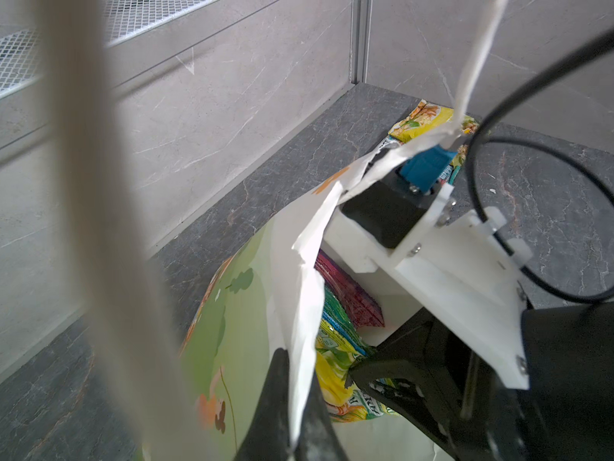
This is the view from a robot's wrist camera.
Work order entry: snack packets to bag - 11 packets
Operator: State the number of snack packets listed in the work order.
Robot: 11 packets
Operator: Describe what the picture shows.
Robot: A black and white robotic gripper reaches into a pale green printed bag holding colorful packets, with another yellow packet lying on the dark gray marbled floor.
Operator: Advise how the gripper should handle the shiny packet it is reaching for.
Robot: Pinch it gently by an edge so the wrapper doesn't tear or the contents get crushed.
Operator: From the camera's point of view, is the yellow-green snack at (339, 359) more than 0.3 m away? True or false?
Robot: False
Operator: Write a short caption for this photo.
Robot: Robot gripper reaching into a bag
